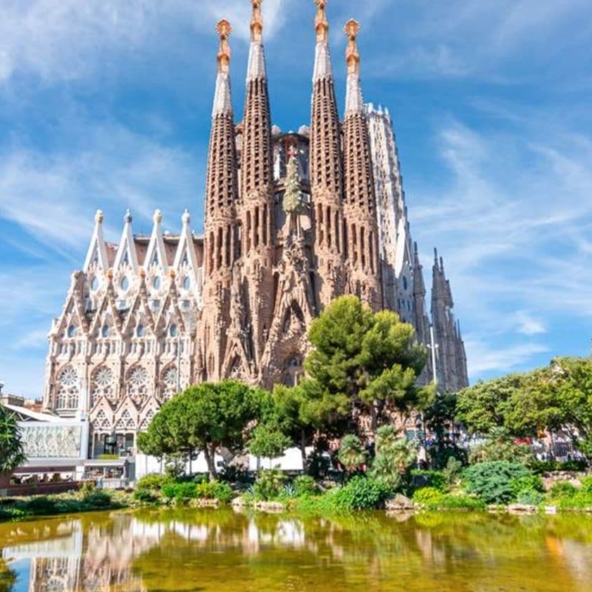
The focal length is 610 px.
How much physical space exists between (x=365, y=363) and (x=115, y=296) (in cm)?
3617

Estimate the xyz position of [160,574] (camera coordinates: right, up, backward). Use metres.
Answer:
(-2.81, -5.79, -12.56)

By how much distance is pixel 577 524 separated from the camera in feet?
66.2

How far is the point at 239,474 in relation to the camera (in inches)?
1357

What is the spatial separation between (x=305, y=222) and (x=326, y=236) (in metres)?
3.28

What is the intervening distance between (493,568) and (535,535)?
5784 mm

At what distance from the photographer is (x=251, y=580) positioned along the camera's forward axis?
1186 centimetres

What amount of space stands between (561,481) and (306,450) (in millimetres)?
16570

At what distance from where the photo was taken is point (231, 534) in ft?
61.5

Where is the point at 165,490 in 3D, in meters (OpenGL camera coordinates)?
(-6.54, -9.72, -30.16)

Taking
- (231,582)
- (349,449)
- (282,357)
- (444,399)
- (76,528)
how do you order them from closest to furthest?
(231,582)
(76,528)
(349,449)
(444,399)
(282,357)

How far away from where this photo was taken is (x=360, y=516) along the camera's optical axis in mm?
23575

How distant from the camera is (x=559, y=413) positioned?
1171 inches

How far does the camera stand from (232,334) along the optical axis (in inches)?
1833

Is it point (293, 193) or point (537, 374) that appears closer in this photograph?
point (537, 374)

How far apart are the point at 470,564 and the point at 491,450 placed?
16.2m

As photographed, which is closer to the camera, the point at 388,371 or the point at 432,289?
the point at 388,371

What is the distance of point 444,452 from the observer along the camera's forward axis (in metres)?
33.2

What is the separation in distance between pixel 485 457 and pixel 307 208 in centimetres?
2963

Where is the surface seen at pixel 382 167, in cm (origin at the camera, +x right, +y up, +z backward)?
(1032, 1544, -7338)

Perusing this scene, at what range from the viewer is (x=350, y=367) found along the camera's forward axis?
1226 inches

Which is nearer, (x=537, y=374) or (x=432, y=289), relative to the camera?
(x=537, y=374)

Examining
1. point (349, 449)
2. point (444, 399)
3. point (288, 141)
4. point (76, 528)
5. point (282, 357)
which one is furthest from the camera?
point (288, 141)
